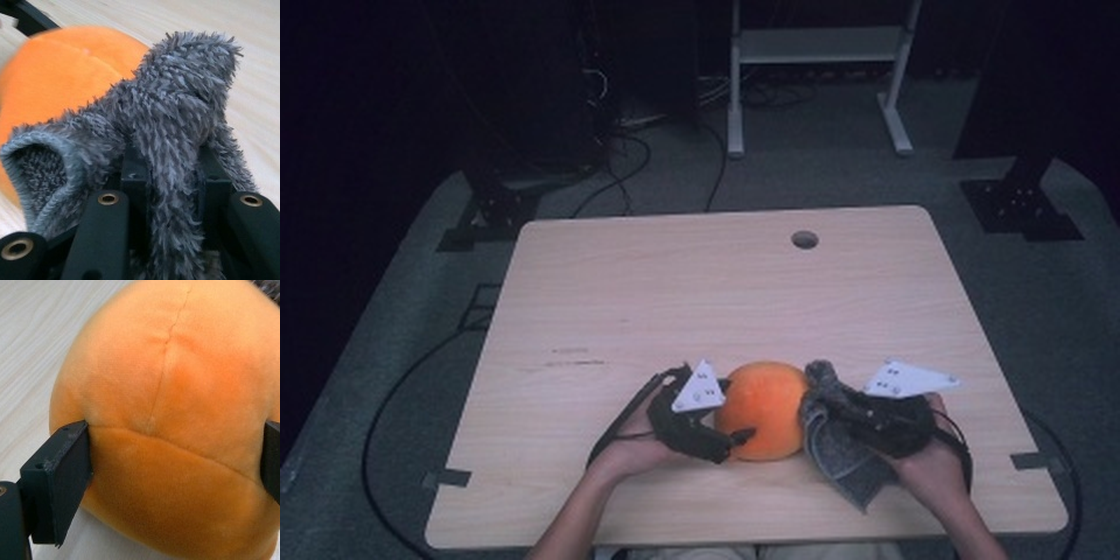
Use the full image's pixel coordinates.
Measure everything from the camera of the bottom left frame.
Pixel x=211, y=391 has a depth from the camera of eight centimetres.
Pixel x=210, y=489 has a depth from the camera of eight centimetres.
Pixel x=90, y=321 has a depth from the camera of ten centimetres.
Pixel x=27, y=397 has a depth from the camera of twenty-one centimetres.
